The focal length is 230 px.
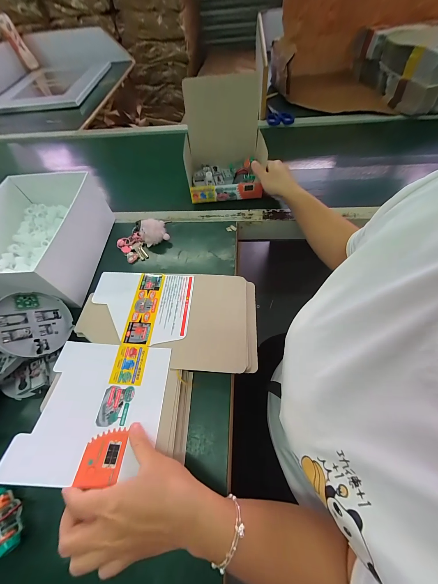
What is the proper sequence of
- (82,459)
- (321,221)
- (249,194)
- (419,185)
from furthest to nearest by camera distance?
(249,194) → (321,221) → (82,459) → (419,185)

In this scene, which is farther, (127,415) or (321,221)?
(321,221)

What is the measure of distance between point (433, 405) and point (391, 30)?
1.194 m

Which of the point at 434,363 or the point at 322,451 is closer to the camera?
the point at 434,363

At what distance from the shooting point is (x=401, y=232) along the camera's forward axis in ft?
0.691

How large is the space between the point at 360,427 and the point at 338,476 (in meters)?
0.044

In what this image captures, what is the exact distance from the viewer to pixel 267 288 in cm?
129.3

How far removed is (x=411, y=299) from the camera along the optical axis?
18.0 centimetres

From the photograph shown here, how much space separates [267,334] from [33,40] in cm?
194.5

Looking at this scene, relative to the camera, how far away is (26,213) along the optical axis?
501 millimetres

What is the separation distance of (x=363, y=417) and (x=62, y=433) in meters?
0.332

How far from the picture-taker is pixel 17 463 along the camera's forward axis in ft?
0.837

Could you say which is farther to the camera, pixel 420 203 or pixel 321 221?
pixel 321 221

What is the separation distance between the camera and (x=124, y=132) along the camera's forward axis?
0.793 metres

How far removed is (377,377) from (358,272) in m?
0.098

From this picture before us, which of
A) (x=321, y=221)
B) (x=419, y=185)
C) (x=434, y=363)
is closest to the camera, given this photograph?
(x=434, y=363)

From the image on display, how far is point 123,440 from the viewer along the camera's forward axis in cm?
28.9

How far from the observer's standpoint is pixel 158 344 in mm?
356

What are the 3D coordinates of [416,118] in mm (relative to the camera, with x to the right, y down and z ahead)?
(599, -527, 695)

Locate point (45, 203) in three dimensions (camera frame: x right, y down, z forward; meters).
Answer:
(-0.396, -0.203, 0.523)

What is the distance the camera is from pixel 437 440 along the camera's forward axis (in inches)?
5.56

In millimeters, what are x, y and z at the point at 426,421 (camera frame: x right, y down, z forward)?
(135, 85, 149)

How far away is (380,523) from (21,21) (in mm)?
2886
